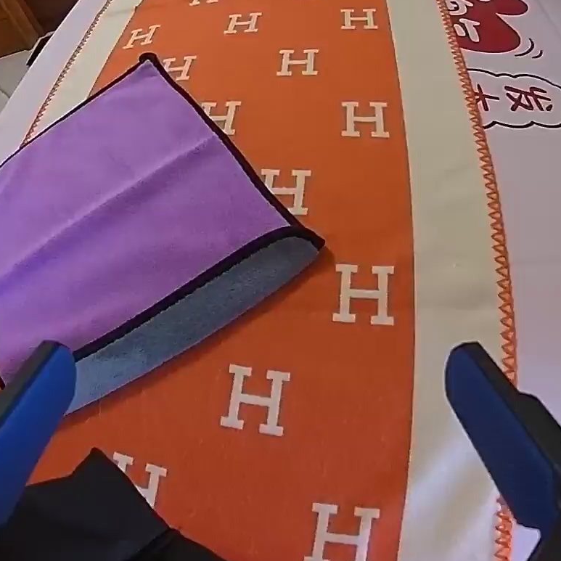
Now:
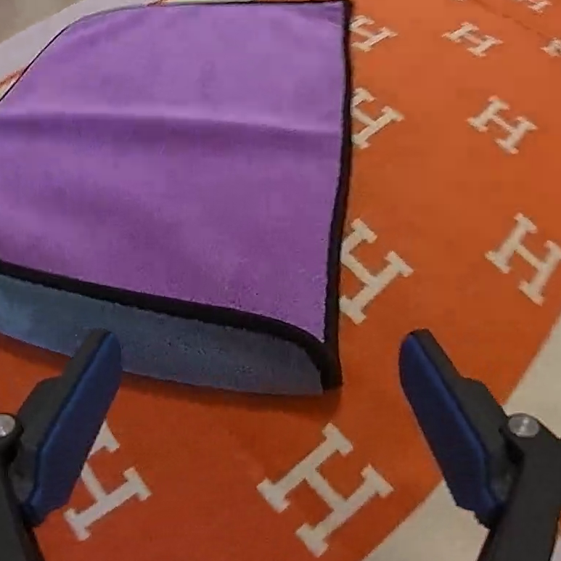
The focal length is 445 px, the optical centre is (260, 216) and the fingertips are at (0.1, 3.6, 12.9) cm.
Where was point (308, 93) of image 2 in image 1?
[179, 126]
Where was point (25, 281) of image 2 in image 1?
[118, 338]
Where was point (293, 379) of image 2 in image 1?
[301, 256]
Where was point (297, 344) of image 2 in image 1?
[290, 235]
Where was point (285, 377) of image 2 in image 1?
[297, 258]
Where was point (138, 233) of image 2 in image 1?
[156, 263]
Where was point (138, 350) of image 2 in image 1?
[217, 311]
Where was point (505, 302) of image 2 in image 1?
[370, 149]
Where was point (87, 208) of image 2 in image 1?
[111, 277]
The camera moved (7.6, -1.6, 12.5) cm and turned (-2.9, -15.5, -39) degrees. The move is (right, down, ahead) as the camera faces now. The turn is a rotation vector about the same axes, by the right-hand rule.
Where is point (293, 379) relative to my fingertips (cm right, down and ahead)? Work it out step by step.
Match in image 1: (301, 256)
Lens distortion: small
Without the rotation = (301, 256) rotated by (2.9, 15.5, 39) degrees = (389, 295)
Shift in x = 389 - 293 = 96 px
Pixels from centre = 389 - 260 = 129 px
Depth = (focal length * move right - pixels from centre * move ahead) / shift = (445 * 7.6 - 129 * 12.5) / 96 = (3382 - 1612.5) / 96 = 1769.5 / 96 = 18.4 cm
Right of the camera ~ 1.4 cm
Down from the camera ~ 7.1 cm
From the fingertips = (right, down, depth) - fingertips = (1.4, 7.1, 18.4) - (0.1, 3.6, 12.9) = (1.3, 3.5, 5.5) cm
Would the fingertips close on that exact spot? no
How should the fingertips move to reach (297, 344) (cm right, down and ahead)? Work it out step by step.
Match in image 1: (290, 235)
Lens distortion: small
Without the rotation = (290, 235) rotated by (2.9, 15.5, 39) degrees = (394, 271)
Shift in x = 394 - 297 = 97 px
Pixels from centre = 394 - 260 = 134 px
Depth = (focal length * move right - pixels from centre * move ahead) / shift = (445 * 7.6 - 134 * 12.5) / 97 = (3382 - 1675) / 97 = 1707 / 97 = 17.6 cm
Right of the camera ~ 1.5 cm
Down from the camera ~ 5.2 cm
From the fingertips = (right, down, depth) - fingertips = (1.5, 5.2, 17.6) - (0.1, 3.6, 12.9) = (1.4, 1.6, 4.7) cm
Would the fingertips close on that exact spot? no
